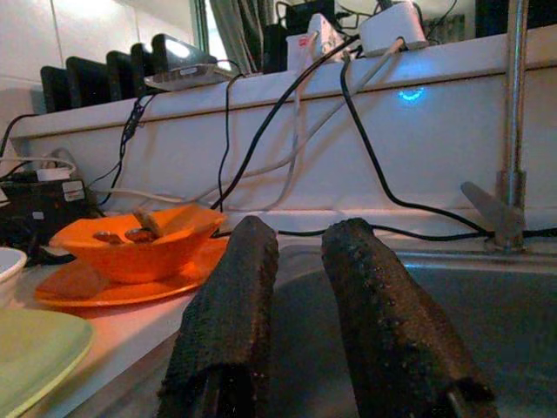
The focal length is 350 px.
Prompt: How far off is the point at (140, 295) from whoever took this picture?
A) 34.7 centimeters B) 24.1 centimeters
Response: A

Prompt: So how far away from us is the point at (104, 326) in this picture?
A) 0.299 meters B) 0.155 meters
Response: A

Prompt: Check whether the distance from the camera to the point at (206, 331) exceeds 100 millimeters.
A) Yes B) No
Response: B

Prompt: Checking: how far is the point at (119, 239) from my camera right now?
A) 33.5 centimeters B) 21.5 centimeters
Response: A

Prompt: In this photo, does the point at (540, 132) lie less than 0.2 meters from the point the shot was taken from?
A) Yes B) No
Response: B

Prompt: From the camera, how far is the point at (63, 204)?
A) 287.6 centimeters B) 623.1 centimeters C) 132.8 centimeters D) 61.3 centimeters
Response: D

